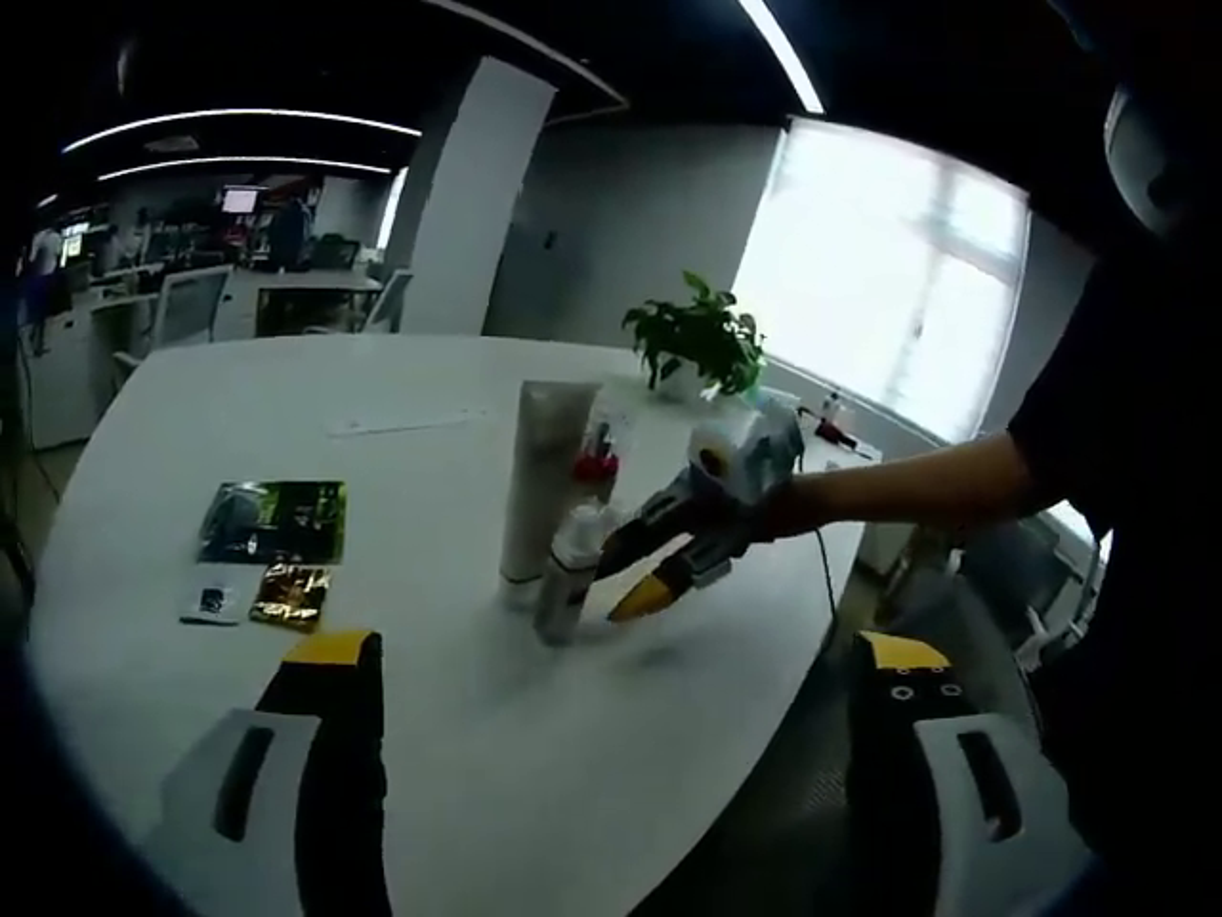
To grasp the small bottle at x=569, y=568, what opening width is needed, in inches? 1.3in
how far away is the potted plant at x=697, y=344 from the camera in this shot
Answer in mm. 1007mm
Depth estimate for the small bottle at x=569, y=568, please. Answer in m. 0.255m
